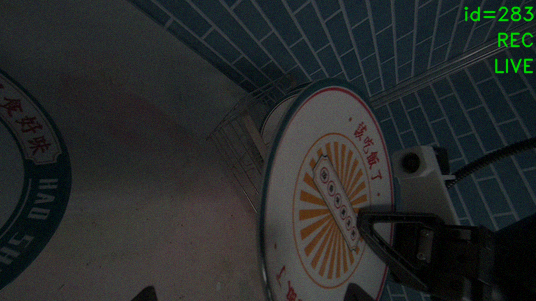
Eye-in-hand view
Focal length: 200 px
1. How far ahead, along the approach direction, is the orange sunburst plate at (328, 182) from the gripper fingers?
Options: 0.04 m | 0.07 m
0.07 m
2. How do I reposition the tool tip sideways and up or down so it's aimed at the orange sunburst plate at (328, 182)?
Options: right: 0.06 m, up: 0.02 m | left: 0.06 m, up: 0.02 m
right: 0.06 m, up: 0.02 m
